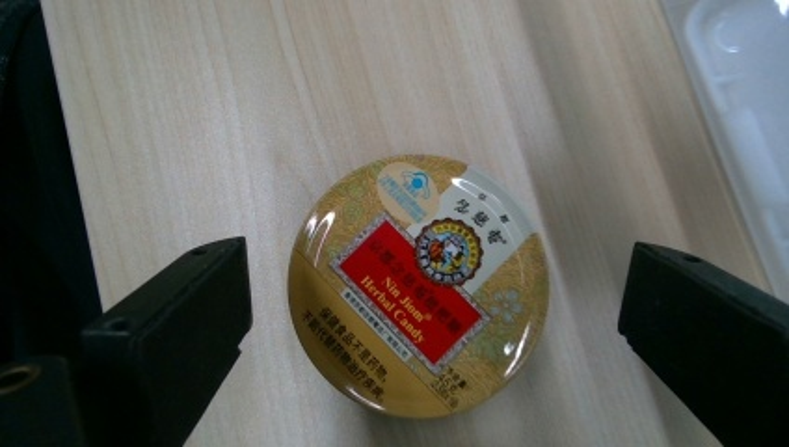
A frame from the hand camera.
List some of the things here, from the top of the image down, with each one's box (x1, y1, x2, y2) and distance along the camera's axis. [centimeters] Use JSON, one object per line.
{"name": "clear plastic tray", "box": [662, 0, 789, 302], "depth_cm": 8.4}
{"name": "round gold candy tin", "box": [288, 156, 549, 417], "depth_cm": 10.8}

